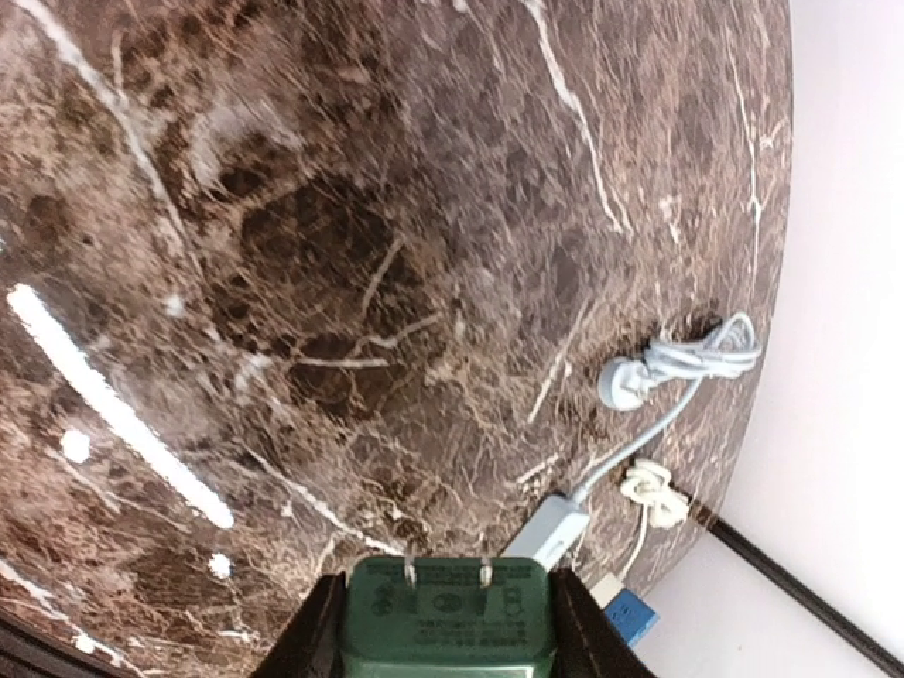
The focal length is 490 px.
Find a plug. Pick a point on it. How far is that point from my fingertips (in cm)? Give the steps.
Where the fingertips would meet: pixel (452, 596), depth ≈ 9.2 cm
Plug: pixel (623, 377), depth ≈ 31.3 cm
Forward = object depth − fingertip depth = 31.3 − 9.2 = 22.1 cm
Right of the fingertips ≈ 12.2 cm
Down from the fingertips ≈ -2.9 cm
Straight-line distance = √(forward² + right² + down²) = √(22.1² + 12.2² + (-2.9)²) = 25.4 cm
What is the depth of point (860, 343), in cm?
42.9
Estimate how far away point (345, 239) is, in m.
0.19
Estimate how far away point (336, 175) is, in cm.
17.3
